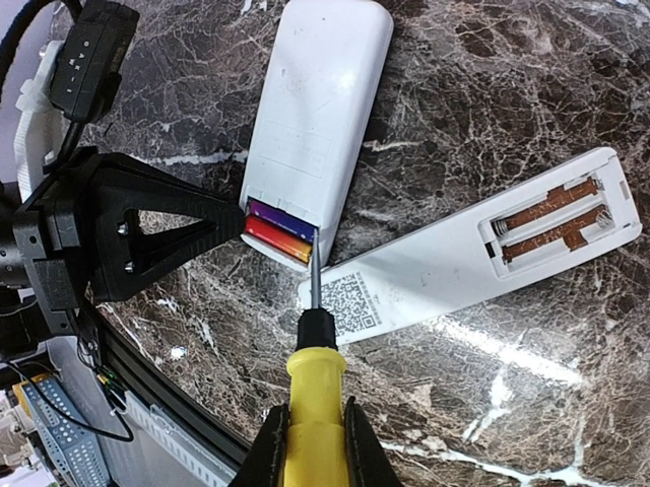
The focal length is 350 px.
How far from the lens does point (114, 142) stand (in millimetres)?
263

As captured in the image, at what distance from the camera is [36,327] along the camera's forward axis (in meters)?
0.32

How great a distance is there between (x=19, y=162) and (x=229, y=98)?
12.2cm

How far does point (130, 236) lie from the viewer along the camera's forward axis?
0.15m

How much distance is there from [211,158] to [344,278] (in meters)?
0.12

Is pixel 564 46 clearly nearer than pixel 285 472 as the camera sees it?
No

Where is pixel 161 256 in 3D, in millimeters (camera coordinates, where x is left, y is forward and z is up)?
(79, 167, -6)

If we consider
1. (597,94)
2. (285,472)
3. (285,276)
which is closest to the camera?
(285,472)

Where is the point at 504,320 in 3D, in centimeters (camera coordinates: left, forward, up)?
(-8.4, 13.7, -3.4)

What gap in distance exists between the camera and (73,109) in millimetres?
112

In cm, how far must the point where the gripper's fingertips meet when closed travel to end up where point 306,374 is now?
1.5

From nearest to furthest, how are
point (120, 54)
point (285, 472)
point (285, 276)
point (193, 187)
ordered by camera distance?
point (285, 472) → point (120, 54) → point (193, 187) → point (285, 276)

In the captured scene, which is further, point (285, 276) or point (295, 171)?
point (285, 276)

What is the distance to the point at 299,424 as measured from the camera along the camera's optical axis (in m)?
0.08

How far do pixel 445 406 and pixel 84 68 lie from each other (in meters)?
0.23

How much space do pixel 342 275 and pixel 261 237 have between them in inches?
2.05

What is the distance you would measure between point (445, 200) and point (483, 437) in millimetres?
126

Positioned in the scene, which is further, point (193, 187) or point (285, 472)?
point (193, 187)

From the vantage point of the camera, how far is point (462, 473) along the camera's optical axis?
15.8cm

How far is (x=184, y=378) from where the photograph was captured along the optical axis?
272 millimetres

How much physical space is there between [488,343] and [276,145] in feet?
0.44

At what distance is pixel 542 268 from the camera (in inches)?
4.25

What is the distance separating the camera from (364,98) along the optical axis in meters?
0.14

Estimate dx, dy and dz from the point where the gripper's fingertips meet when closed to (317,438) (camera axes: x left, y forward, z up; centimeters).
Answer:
(0.0, -2.0, 0.6)

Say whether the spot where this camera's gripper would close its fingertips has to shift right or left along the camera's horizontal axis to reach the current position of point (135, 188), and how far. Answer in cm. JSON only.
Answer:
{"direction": "left", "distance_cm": 8.0}

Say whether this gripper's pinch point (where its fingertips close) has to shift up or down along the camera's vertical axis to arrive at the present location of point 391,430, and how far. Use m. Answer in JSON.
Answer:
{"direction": "down", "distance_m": 0.055}

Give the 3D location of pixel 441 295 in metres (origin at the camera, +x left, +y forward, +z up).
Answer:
(-0.049, 0.129, -0.020)
